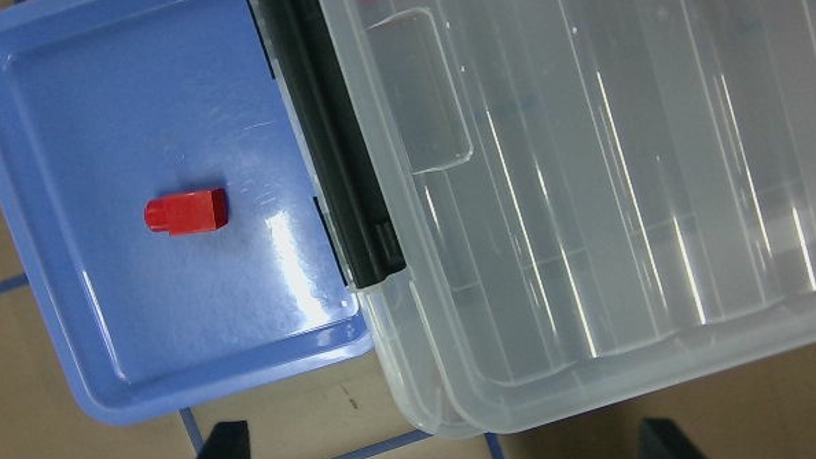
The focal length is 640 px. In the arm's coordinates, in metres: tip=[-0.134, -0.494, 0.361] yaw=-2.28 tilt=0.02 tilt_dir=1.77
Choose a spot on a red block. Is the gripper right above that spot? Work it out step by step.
Red block: at (182, 213)
Spot straight below the gripper: (417, 217)
Error right in the image ≈ -0.182 m
Error up in the image ≈ 0.009 m
Image right, in the arm's axes = (cos(yaw), sin(yaw)) = (cos(-2.28), sin(-2.28)) = (-0.651, -0.759)
Image up, in the arm's axes = (-sin(yaw), cos(yaw)) = (0.759, -0.651)
Move = error right × image right + error up × image up = -0.182 × (-0.651, -0.759) + 0.009 × (0.759, -0.651) = (0.125, 0.132) m
Goal = tip + move = (-0.134, -0.494) + (0.125, 0.132) = (-0.009, -0.362) m
Distance to move = √(0.125² + 0.132²) = 0.182 m
Lined up (within 0.02 m)? 0.182 ≥ 0.02, so no
